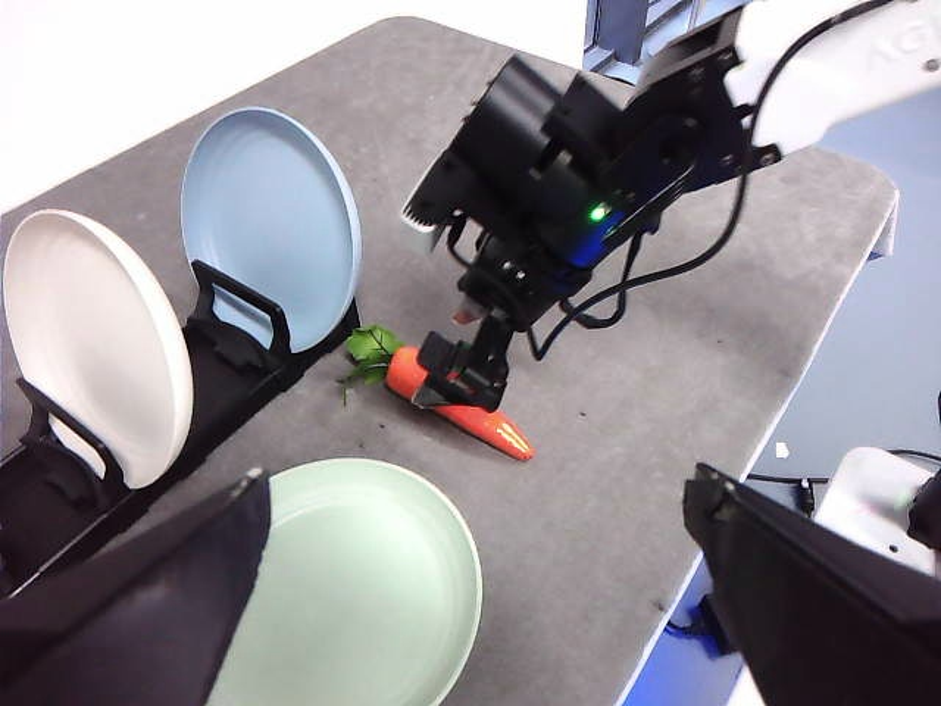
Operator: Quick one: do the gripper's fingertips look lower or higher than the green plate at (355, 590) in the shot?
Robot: higher
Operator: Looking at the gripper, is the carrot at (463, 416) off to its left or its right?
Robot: left
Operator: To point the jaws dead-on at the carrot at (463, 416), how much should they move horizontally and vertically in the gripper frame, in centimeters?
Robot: left 1 cm; down 16 cm
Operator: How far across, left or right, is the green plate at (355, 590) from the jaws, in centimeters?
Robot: left 9 cm
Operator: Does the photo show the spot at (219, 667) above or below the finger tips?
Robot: below
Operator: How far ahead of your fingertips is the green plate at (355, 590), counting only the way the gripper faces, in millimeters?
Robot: around 254 mm
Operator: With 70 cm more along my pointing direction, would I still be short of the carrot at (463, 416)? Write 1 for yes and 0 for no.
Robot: 0
